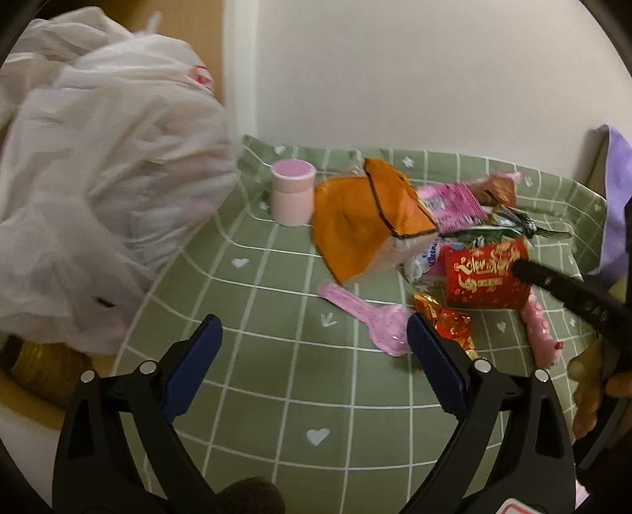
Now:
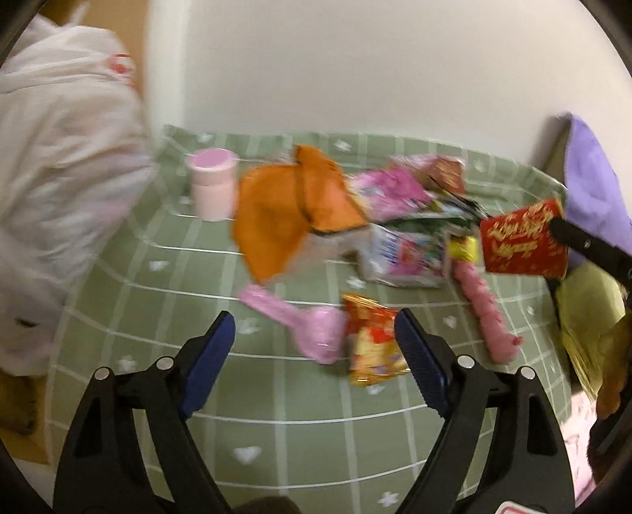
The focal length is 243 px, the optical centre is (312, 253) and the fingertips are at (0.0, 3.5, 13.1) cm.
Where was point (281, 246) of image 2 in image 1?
[359, 249]
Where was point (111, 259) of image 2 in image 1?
[196, 254]
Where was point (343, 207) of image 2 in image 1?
[415, 214]
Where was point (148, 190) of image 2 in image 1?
[233, 193]
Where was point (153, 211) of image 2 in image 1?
[237, 213]
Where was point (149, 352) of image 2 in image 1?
[233, 340]
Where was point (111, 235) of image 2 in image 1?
[197, 231]
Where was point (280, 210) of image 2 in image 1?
[358, 216]
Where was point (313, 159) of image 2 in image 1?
[386, 171]
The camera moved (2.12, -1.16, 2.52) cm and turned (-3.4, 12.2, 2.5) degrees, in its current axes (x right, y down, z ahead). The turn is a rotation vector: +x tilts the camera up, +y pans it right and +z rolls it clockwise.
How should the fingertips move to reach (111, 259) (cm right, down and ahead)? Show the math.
Match in image 1: (196, 254)
Lens distortion: too large to triangulate
Depth ~ 16.0 cm
Right of the camera ~ -17.8 cm
Down from the camera ~ 0.6 cm
Offset = (right, down, depth) - fingertips = (-17.8, 0.6, 16.0) - (0.0, 3.5, 13.1) = (-17.8, -2.9, 2.9) cm
Would closing now pinch that exact spot? no
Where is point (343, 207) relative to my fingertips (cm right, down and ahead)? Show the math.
Match in image 1: (415, 214)
Lens distortion: too large to triangulate
Depth ~ 18.5 cm
Right of the camera = (x - centre x) * depth / focal length = (343 - 312) * 18.5 / 243 = 2.4 cm
Down from the camera = (y - centre y) * depth / focal length = (207 - 253) * 18.5 / 243 = -3.5 cm
Offset = (right, down, depth) - fingertips = (2.4, -3.5, 18.5) - (0.0, 3.5, 13.1) = (2.4, -7.0, 5.4) cm
Would closing now pinch that exact spot? no
